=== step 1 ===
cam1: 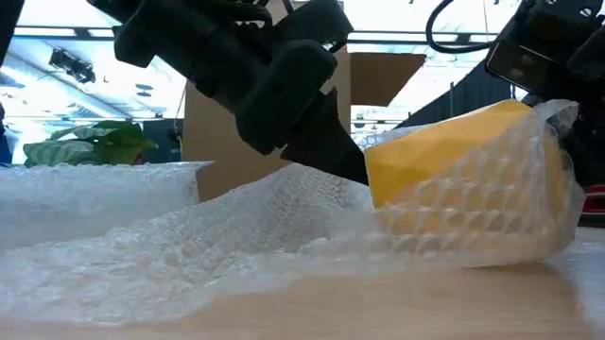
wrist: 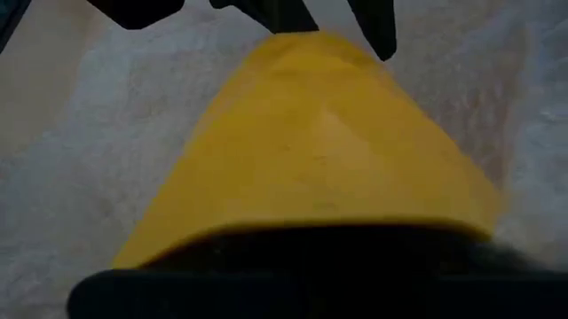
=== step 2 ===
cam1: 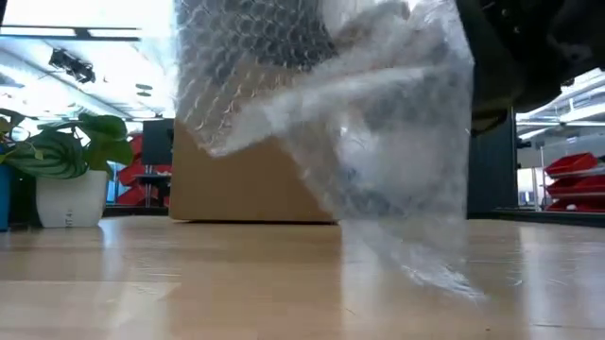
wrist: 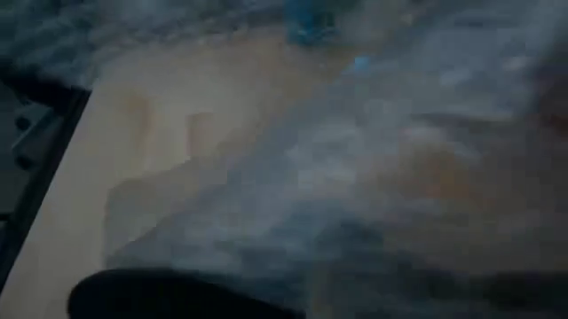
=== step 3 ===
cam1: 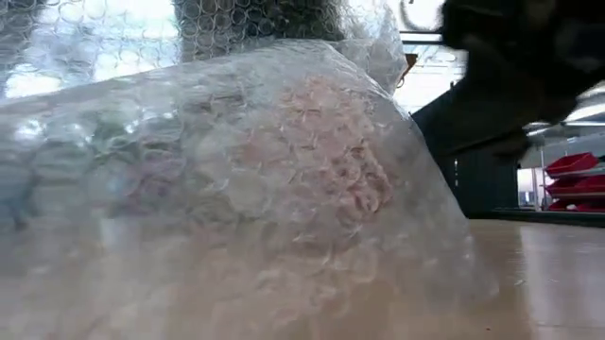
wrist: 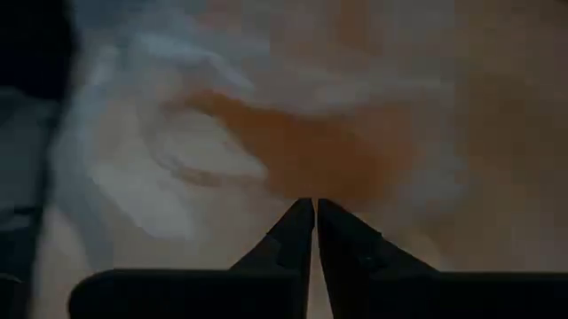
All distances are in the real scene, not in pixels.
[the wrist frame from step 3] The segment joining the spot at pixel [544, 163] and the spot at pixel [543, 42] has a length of 11.4 centimeters.
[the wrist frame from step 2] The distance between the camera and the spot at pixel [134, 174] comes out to 26.5 centimeters.
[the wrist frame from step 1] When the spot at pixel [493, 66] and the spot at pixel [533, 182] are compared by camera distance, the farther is the spot at pixel [493, 66].
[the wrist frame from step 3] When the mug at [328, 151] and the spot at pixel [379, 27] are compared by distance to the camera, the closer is the mug at [328, 151].
